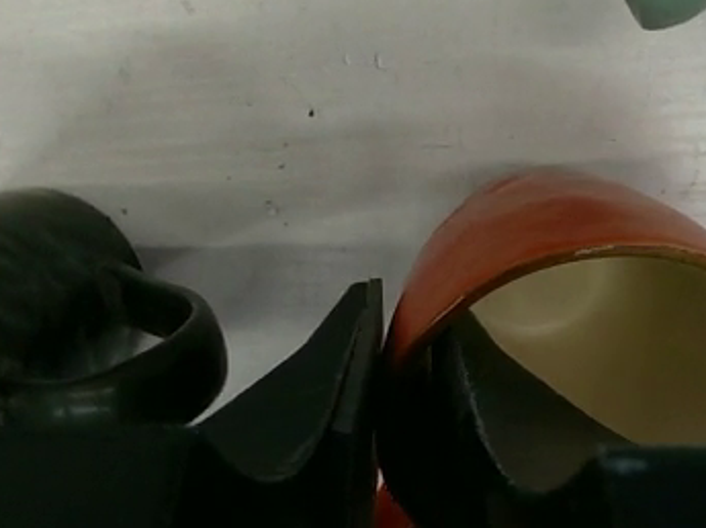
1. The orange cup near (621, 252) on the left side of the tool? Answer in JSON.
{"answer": false}
